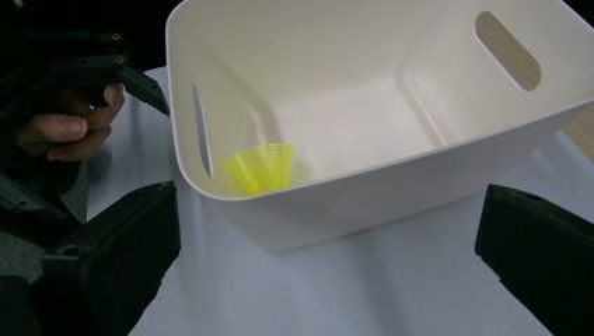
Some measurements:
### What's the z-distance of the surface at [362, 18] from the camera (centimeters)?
29.5 centimeters

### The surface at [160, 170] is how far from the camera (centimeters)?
33.3 centimeters

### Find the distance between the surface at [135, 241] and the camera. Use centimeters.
6.8 centimeters

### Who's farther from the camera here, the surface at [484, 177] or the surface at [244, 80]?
the surface at [244, 80]

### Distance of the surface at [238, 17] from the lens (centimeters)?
26.0 centimeters

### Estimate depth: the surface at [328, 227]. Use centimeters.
23.3 centimeters

